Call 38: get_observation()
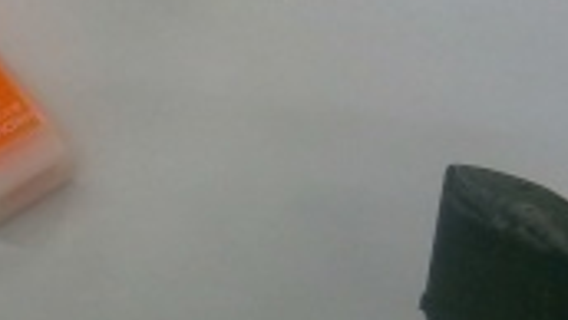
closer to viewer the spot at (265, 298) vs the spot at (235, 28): The spot at (265, 298).
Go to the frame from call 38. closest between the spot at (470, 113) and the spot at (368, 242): The spot at (368, 242).
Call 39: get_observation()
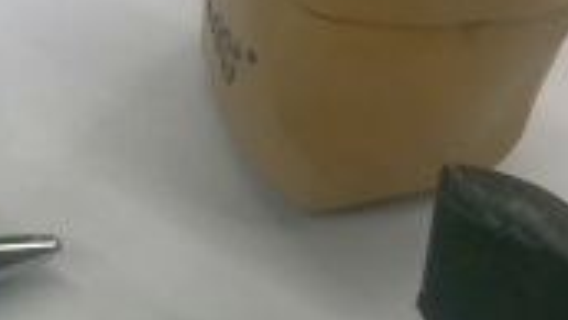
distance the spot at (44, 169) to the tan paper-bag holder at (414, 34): 9 centimetres.
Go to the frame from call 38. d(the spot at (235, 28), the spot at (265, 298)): 8 centimetres.
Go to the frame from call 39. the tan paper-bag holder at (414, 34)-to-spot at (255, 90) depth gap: 2 centimetres.
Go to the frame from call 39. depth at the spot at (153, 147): 18 centimetres.
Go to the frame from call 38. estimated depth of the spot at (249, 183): 16 centimetres.
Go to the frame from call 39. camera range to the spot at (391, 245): 17 centimetres.
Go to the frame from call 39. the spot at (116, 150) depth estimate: 18 centimetres.
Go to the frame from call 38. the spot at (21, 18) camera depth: 18 centimetres.
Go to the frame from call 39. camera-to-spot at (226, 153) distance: 18 centimetres.
